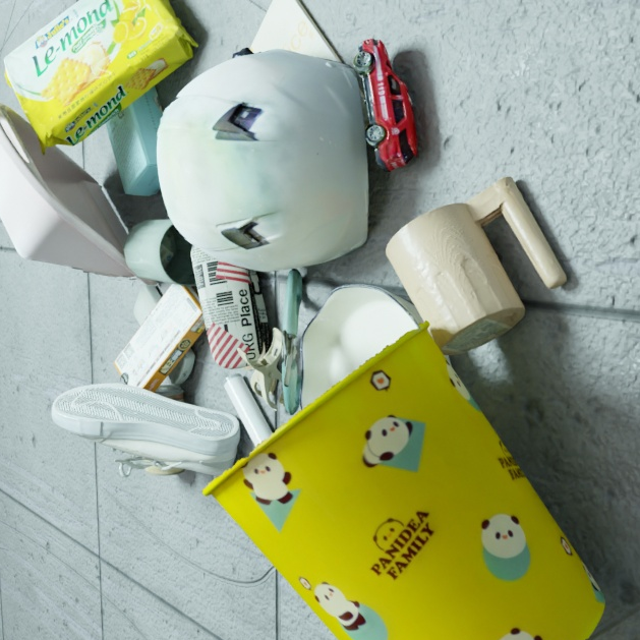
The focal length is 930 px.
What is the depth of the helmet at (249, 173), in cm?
93.5
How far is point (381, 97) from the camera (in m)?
0.839
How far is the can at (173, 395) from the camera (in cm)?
127.0
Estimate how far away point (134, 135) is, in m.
1.222
